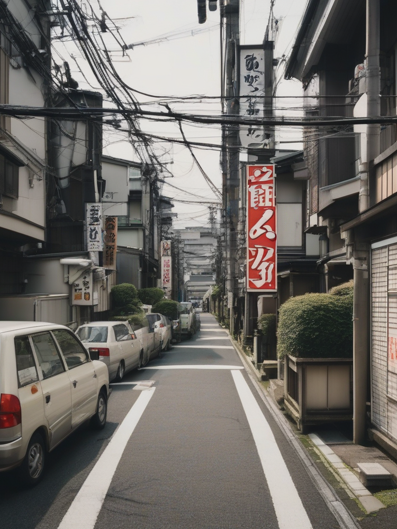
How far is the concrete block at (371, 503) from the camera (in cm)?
525.4
